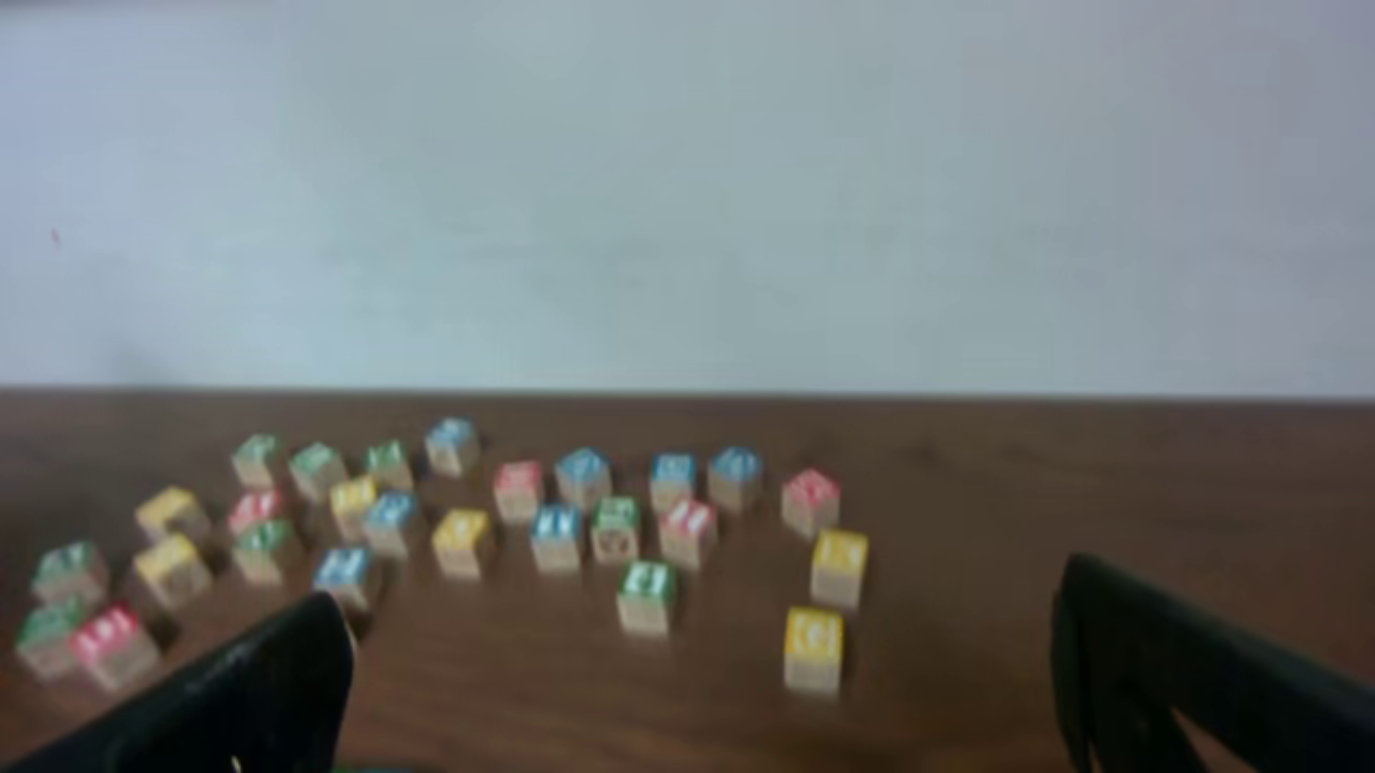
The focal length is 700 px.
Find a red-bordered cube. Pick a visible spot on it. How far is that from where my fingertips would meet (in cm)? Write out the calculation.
Where the fingertips would meet: at (679, 639), depth ≈ 9.5 cm
Red-bordered cube: at (808, 492), depth ≈ 48.6 cm
Ahead = object depth - fingertip depth = 48.6 - 9.5 = 39.1 cm
Right of the fingertips ≈ 8.9 cm
Down from the fingertips ≈ 4.1 cm
Straight-line distance = sqrt(ahead^2 + right^2 + down^2) = sqrt(39.1^2 + 8.9^2 + 4.1^2) = 40.3 cm
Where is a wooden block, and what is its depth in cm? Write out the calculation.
Location: (813, 640)
Opposite edges: (811, 691), (815, 610)
Apparent span = sqrt((815 - 811)^2 + (691 - 610)^2) = 81 px
True span ≈ 4.4 cm
Depth = focal length * true span / apparent span = 700 * 4.4 / 81 = 38.0 cm
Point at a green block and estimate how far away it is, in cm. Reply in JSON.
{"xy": [652, 582], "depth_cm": 42.6}
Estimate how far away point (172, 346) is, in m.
0.706
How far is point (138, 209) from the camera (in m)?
0.627
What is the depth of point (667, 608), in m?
0.424
